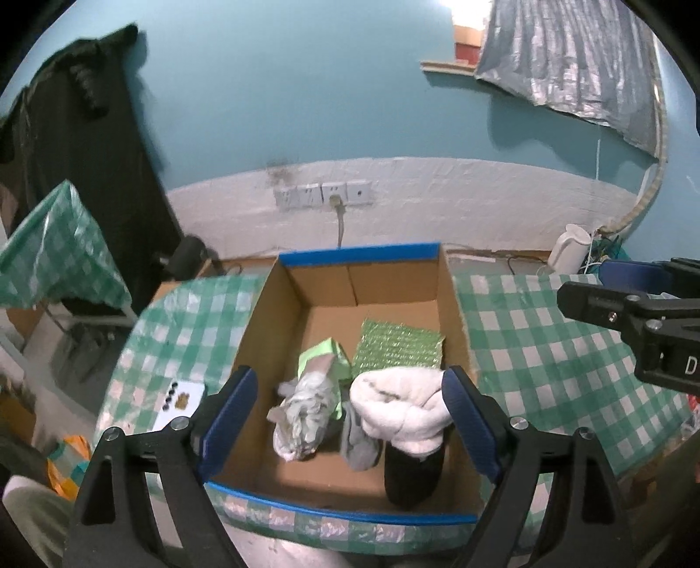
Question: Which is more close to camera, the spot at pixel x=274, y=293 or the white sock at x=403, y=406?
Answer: the white sock at x=403, y=406

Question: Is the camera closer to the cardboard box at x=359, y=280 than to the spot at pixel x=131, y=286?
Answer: yes

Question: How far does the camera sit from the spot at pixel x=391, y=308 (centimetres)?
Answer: Somewhere near 41.3 centimetres.

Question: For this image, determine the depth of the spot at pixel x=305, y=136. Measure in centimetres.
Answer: It's roughly 73.8 centimetres from the lens.

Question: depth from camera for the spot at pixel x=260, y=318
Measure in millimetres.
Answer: The spot at pixel x=260, y=318 sits about 315 millimetres away.

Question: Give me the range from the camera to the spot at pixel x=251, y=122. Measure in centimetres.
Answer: It's 69.9 centimetres away.

